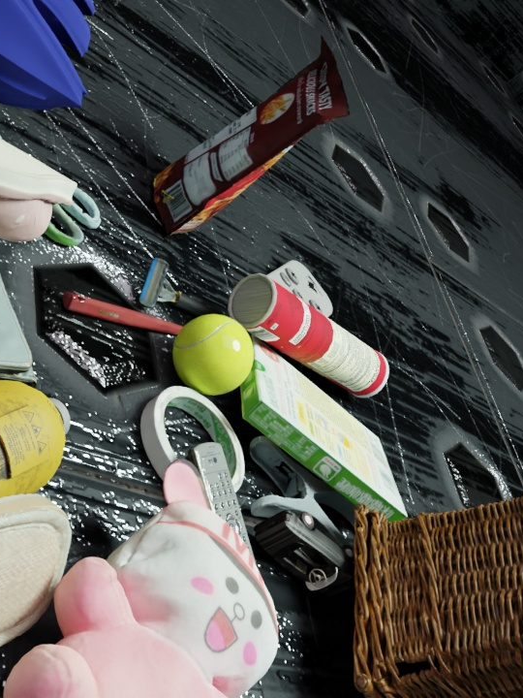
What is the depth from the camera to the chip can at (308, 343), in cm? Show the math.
Opposite edges: (234, 287), (382, 389)
True span across the line of sight ≈ 17.0 cm
Span in the image = √((382 - 234)² + (389 - 287)²) = 180 px
Focal length ≈ 890 px
Depth = focal length · true span / span in the image = 890 · 17.0 / 180 = 84.1 cm
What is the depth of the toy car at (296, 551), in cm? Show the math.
Opposite edges: (269, 517), (344, 585)
True span across the line of sight ≈ 7.7 cm
Span in the image = √((344 - 269)² + (585 - 517)²) = 101 px
Depth = focal length · true span / span in the image = 890 · 7.7 / 101 = 67.9 cm
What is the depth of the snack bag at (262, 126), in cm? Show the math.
Opposite edges: (160, 220), (338, 74)
True span across the line of sight ≈ 21.3 cm
Span in the image = √((338 - 160)² + (220 - 74)²) = 230 px
Depth = focal length · true span / span in the image = 890 · 21.3 / 230 = 82.4 cm
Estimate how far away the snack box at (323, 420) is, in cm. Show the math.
Opposite edges: (241, 384), (407, 516)
True span across the line of sight ≈ 18.4 cm
Span in the image = √((407 - 241)² + (516 - 384)²) = 212 px
Depth = focal length · true span / span in the image = 890 · 18.4 / 212 = 77.2 cm
